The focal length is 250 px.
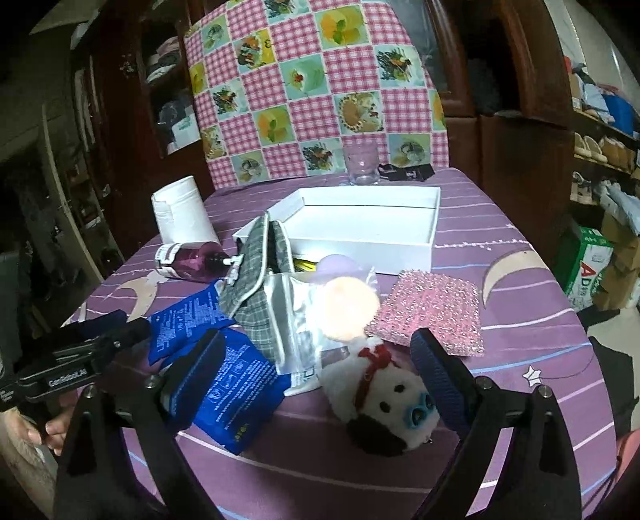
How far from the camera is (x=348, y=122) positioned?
565 millimetres

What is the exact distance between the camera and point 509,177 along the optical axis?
0.52m

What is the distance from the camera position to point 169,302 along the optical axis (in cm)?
30.2

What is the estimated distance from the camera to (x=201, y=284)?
0.33m

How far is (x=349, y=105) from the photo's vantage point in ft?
1.73

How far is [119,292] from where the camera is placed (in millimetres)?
370

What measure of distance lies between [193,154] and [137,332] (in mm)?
840

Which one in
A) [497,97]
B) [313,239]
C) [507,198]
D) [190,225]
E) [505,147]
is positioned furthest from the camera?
[507,198]

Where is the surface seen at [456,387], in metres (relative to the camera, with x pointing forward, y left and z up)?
(0.066, -0.047, -0.042)

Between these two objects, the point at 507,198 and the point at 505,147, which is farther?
the point at 507,198

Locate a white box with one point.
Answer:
(372, 236)

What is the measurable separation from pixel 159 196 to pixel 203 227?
9.3 centimetres

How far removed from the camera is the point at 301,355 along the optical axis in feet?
0.55

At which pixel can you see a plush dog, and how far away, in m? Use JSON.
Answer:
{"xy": [383, 404], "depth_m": 0.111}

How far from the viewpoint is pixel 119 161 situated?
880 mm

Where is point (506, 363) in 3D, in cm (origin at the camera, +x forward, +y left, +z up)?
(13.3, -14.2, -7.5)

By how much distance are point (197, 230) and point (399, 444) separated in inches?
15.32

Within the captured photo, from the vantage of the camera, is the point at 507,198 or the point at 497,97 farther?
the point at 507,198

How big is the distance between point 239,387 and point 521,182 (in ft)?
2.70
